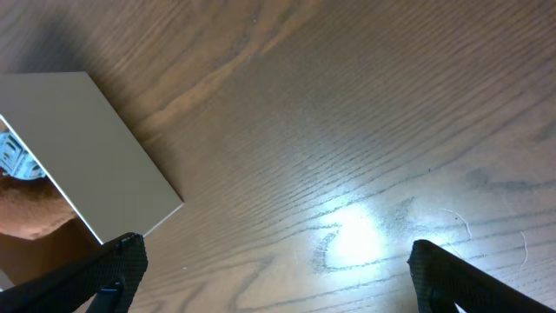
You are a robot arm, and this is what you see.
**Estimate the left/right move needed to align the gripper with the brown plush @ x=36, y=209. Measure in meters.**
0.260 m left, roughly.

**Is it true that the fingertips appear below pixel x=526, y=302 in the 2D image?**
No.

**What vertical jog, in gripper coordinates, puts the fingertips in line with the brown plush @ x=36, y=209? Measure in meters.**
Shift 0.107 m down.

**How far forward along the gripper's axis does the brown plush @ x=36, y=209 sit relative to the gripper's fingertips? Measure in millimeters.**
About 177 mm, forward only.

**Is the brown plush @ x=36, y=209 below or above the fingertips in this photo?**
The brown plush @ x=36, y=209 appears above the fingertips in the photo.

